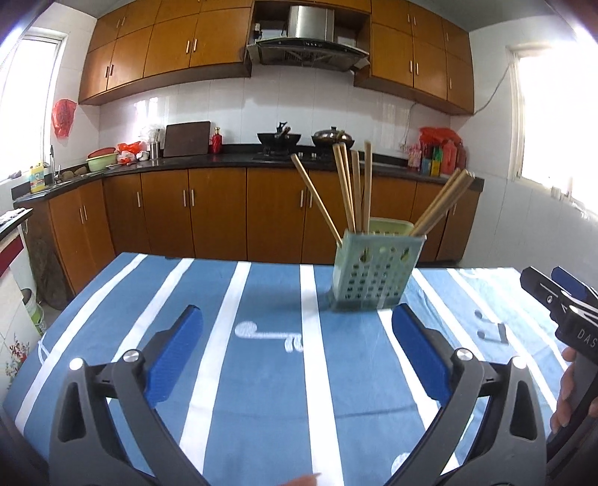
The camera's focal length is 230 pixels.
- the point at (339, 128) distance from viewpoint: 179.6 cm
- viewer distance to the pale green perforated utensil holder at (376, 271): 34.0 cm
- the point at (372, 401) camera distance: 21.5 cm
- the point at (206, 130) z distance from camera: 164.7 cm
- sensor-to-blue-and-white striped tablecloth at (268, 374) distance: 25.0 cm
- the point at (278, 294) observed depth: 40.2 cm
